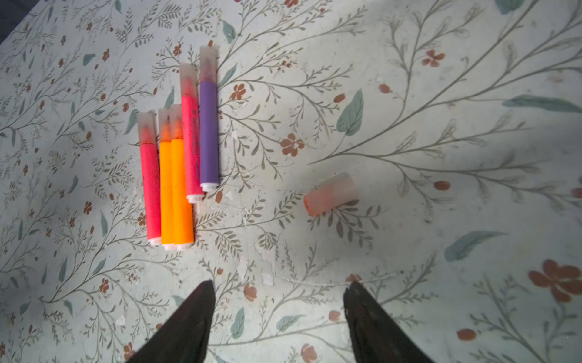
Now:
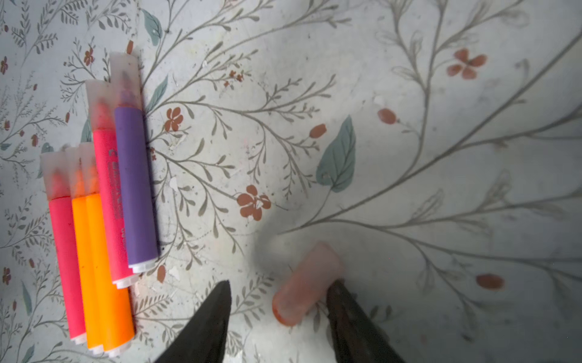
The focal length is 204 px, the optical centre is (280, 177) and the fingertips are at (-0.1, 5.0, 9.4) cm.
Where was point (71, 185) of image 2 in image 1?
[158, 134]
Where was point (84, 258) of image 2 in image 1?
[165, 182]
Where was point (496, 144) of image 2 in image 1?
[448, 104]
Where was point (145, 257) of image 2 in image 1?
[212, 180]
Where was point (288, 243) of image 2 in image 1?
[314, 170]
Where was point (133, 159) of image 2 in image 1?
[210, 116]
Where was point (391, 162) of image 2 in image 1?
[385, 116]
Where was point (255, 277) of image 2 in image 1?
[289, 194]
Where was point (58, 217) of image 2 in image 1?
[146, 155]
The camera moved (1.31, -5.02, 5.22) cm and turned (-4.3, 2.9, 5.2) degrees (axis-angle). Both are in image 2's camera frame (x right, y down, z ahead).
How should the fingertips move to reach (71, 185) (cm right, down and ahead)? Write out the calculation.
In image 1: (158, 134)
Lens distortion: small
Corrected for the turn = (158, 134) rotated by (4.3, -2.9, -5.2) degrees = (137, 128)
Shift in x = 137 - 71 = 66 px
Pixels from centre = 137 - 280 = -143 px
Depth = (focal length * move right - pixels from centre * move ahead) / shift = (204 * 1.31 - (-143) * 5.22) / 66 = (267.24 - (-746.46)) / 66 = 1013.7 / 66 = 15.4 cm
Right of the camera = (x - centre x) * depth / focal length = (71 - 280) * 15.4 / 204 = -15.8 cm
Down from the camera = (y - centre y) * depth / focal length = (185 - 177) * 15.4 / 204 = 0.6 cm
From the fingertips = (right, down, depth) - fingertips = (-15.8, 0.6, 15.4) - (-0.1, 5.0, 9.4) = (-15.7, -4.4, 6.0) cm
Between the fingers? no
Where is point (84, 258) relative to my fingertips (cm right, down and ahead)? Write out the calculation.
In image 1: (165, 182)
Lens distortion: small
Corrected for the turn = (165, 182) rotated by (4.3, -2.9, -5.2) degrees = (151, 178)
Shift in y = 178 - 258 = -80 px
Pixels from centre = 178 - 177 = 1 px
Depth = (focal length * move down - pixels from centre * move ahead) / shift = (204 * (-5.02) - 1 * 5.22) / (-80) = (-1024.08 - 5.22) / (-80) = -1029.3 / (-80) = 12.9 cm
Right of the camera ≈ -12.4 cm
Down from the camera ≈ 4.8 cm
From the fingertips = (right, down, depth) - fingertips = (-12.4, 4.8, 12.9) - (-0.1, 5.0, 9.4) = (-12.3, -0.2, 3.5) cm
Between the fingers? no
